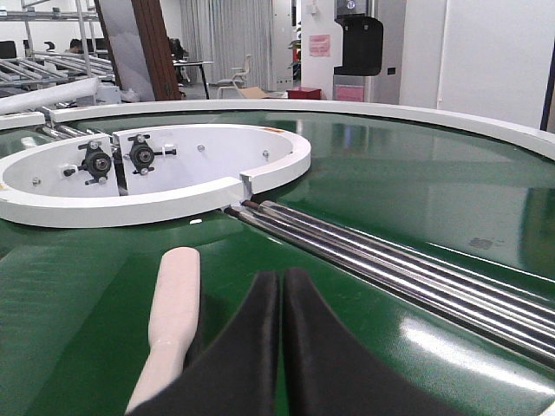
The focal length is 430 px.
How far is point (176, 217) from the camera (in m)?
0.641
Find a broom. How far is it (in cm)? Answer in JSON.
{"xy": [174, 295], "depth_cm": 34.8}
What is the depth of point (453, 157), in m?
0.908
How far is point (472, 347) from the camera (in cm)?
36.4
